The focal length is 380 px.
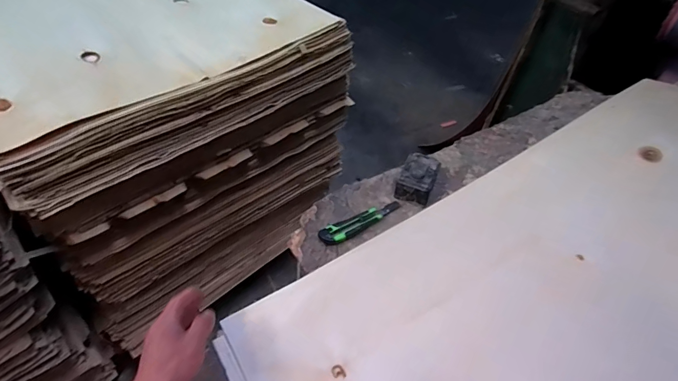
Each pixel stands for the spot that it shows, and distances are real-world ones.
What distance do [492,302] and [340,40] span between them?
749 millimetres

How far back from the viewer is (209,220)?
3.522ft

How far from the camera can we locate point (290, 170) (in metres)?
1.201

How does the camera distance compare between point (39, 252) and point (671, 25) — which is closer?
point (39, 252)

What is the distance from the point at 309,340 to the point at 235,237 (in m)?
0.755

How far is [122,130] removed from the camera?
2.446 feet

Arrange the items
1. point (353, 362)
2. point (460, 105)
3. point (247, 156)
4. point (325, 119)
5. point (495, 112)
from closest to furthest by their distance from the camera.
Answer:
point (353, 362), point (247, 156), point (325, 119), point (495, 112), point (460, 105)

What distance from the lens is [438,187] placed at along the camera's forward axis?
0.878 meters

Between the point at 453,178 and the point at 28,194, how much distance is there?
0.856 meters

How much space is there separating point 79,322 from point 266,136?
2.228ft

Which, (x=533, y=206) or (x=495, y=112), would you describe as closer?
(x=533, y=206)

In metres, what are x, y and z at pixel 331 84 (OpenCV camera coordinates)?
(-0.023, -0.306, 1.092)

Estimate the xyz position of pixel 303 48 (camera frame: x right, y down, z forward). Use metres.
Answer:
(-0.089, -0.359, 0.957)

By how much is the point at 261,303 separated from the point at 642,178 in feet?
2.615

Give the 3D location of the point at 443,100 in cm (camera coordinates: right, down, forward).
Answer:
(68.2, -58.9, 247.2)

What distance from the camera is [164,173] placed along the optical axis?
0.855 meters

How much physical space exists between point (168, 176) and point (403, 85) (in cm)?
202.0

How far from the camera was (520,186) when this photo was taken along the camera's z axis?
754mm

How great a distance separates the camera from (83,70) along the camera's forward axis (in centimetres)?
81.3

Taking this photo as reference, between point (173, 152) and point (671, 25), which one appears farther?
point (671, 25)

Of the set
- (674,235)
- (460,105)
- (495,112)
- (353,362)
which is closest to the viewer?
(353,362)

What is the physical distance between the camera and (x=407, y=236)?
653 millimetres

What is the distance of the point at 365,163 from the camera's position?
6.611ft
